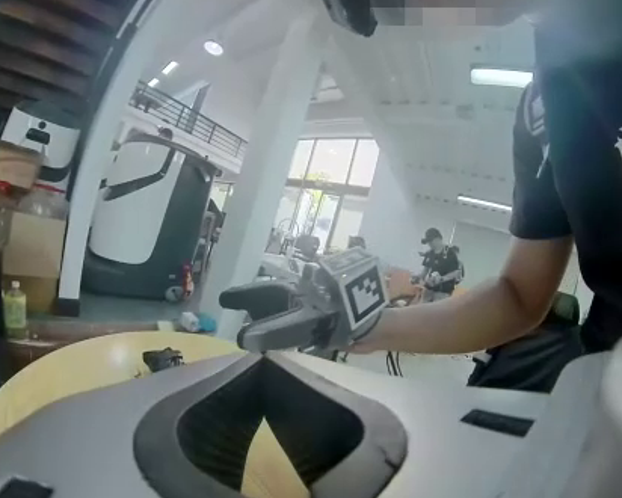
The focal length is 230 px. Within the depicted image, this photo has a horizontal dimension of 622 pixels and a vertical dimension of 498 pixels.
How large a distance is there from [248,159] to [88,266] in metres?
1.177

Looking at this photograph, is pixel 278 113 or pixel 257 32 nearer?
pixel 278 113

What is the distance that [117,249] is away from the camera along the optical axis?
40.21 inches

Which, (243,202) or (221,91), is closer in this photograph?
(243,202)

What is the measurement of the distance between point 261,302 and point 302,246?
3269 mm

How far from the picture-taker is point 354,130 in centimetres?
628.5

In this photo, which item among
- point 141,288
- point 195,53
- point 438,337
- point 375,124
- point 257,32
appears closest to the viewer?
point 438,337

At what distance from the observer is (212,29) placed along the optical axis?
3.609m

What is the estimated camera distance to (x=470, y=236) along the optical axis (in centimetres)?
517.4

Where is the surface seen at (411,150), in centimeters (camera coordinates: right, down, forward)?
(167.0, -157.4, 348.3)

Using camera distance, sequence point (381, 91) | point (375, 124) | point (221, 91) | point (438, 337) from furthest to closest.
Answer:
1. point (221, 91)
2. point (375, 124)
3. point (381, 91)
4. point (438, 337)

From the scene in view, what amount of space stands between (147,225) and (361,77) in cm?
240.3

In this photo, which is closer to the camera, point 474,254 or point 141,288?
point 141,288

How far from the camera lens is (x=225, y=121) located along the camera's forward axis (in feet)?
20.292

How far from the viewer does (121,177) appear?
3.237 feet

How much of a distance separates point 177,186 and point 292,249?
2384 mm

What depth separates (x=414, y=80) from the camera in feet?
6.599

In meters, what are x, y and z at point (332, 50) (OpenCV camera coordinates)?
(0.255, -1.682, 1.587)

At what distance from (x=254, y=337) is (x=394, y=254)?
225.78 inches

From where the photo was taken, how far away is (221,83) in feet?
18.179

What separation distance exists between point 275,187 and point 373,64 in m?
1.813

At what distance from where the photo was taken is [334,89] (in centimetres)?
549.5

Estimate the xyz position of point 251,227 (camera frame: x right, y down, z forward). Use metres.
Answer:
(-0.346, -0.128, 1.295)
